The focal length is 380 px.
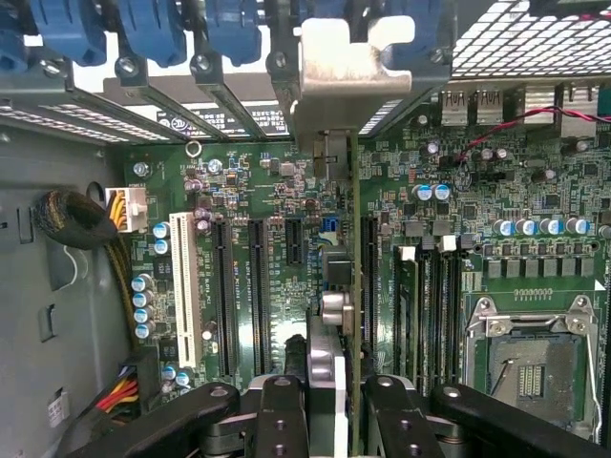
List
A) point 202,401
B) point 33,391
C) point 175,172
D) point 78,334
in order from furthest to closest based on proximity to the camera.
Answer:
point 175,172 → point 78,334 → point 33,391 → point 202,401

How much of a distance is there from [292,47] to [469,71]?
9.7 cm

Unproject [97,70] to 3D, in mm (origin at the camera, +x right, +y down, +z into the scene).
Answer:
(-56, -44, 100)

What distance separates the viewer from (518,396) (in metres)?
0.218

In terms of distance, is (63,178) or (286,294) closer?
(63,178)

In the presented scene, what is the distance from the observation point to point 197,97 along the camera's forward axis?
119 millimetres

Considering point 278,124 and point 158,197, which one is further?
point 158,197

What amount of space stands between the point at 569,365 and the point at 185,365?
0.722 ft

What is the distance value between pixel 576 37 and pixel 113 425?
248mm

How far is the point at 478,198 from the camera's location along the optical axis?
0.209 metres

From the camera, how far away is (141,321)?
209mm

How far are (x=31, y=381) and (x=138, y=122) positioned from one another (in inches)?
4.42

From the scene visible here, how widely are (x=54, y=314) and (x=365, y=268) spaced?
5.93 inches

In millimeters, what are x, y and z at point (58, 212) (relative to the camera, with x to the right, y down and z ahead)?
(-99, -9, 150)

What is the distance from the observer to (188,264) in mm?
202

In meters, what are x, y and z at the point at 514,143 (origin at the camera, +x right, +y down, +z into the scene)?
(0.115, -0.049, 0.205)

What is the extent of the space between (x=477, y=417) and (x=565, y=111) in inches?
4.86

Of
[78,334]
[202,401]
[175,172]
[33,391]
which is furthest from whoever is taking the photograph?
[175,172]

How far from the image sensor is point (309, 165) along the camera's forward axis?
208mm

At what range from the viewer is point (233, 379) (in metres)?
0.220

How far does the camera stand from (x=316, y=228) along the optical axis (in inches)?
8.34

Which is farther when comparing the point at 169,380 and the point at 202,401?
the point at 169,380

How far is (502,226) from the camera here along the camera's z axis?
202 millimetres
